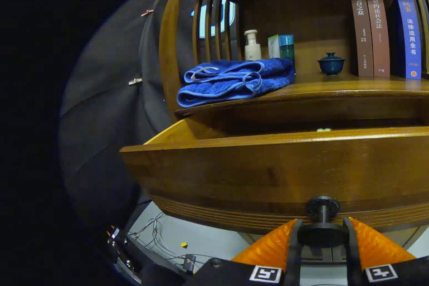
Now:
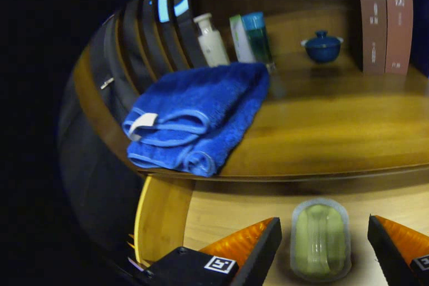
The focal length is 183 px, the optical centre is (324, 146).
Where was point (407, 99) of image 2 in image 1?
[387, 81]
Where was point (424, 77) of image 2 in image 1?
[402, 78]
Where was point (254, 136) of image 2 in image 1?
[285, 90]
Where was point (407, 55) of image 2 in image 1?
[388, 63]
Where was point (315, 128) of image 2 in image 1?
[327, 86]
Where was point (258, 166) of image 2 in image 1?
[289, 94]
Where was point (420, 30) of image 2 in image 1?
[397, 48]
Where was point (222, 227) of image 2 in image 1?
hidden
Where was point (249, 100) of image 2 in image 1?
[283, 77]
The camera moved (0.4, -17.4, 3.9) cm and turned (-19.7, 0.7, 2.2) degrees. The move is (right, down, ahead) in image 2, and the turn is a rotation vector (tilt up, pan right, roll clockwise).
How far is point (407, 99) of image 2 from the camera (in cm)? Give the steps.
Same point in image 1: (387, 81)
Lens distortion: too large to triangulate
Depth by eye ≈ 20.7 cm
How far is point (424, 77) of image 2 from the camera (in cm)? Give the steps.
Same point in image 1: (402, 78)
Lens distortion: too large to triangulate
Depth by eye ≈ 24.9 cm
